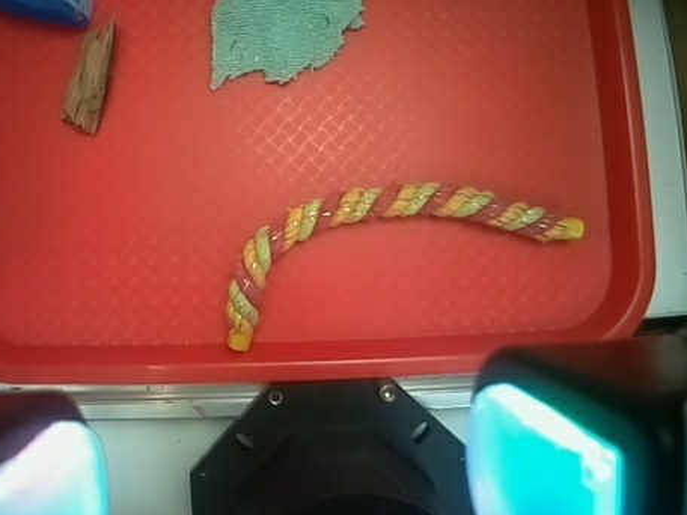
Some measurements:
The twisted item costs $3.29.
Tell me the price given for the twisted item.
$3.29

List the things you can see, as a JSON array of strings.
["red tray", "twisted rope-like item", "piece of wood", "green cloth scrap", "blue object", "black gripper parts"]

Guess how far the teal cloth scrap located at (283,0) is from the lens. Measure in m. A rough figure will do. Just the number.
0.27

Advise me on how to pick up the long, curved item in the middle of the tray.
Grip it gently across its middle.

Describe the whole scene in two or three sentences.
A camera looks down at a tray with a few small items scattered on it. A curved, twisted item lies in the middle, with a bit of wood, a frayed scrap of cloth and part of a blue object near the top. Dark gripper parts, two with pale, glowing tips, show along the bottom edge.

